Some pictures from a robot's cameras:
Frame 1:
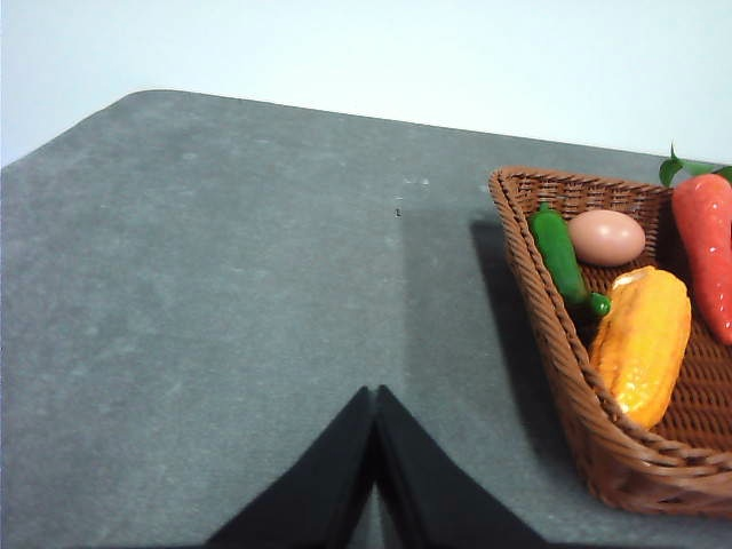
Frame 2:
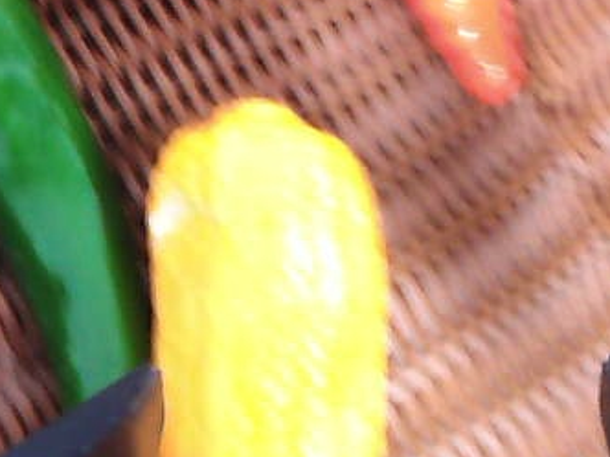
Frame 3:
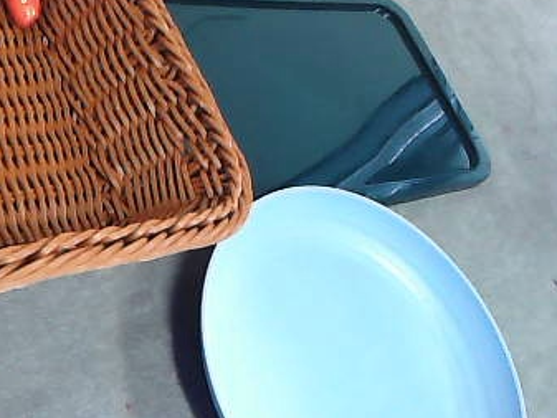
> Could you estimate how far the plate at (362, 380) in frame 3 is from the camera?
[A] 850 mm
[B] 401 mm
[B] 401 mm
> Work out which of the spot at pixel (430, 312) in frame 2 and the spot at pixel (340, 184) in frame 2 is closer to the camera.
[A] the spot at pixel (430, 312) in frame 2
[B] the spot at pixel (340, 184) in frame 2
[B] the spot at pixel (340, 184) in frame 2
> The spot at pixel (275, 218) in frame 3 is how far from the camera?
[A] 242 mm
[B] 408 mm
[B] 408 mm
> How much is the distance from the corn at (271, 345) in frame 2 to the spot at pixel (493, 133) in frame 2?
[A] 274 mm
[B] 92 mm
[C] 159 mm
[B] 92 mm
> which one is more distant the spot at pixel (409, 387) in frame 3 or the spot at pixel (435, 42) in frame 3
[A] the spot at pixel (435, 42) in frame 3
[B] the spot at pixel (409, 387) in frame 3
[A] the spot at pixel (435, 42) in frame 3
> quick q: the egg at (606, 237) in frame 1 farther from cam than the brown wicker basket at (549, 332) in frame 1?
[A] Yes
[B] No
[A] Yes
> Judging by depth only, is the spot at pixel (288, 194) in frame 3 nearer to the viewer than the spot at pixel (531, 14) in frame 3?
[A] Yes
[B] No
[A] Yes
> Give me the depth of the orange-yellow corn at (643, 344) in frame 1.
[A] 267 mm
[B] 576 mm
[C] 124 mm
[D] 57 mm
[A] 267 mm
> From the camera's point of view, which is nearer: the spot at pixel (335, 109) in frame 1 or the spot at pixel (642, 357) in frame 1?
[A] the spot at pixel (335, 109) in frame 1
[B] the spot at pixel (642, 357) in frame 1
[B] the spot at pixel (642, 357) in frame 1
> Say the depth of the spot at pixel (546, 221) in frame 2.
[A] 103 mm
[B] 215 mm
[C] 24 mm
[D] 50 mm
[B] 215 mm
